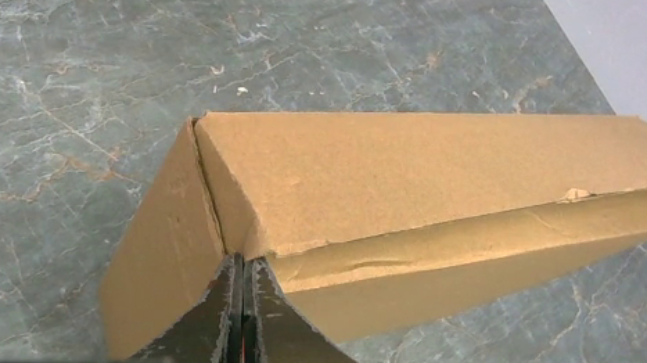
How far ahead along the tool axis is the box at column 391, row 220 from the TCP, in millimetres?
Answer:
14mm
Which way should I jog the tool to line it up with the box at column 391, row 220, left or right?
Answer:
right
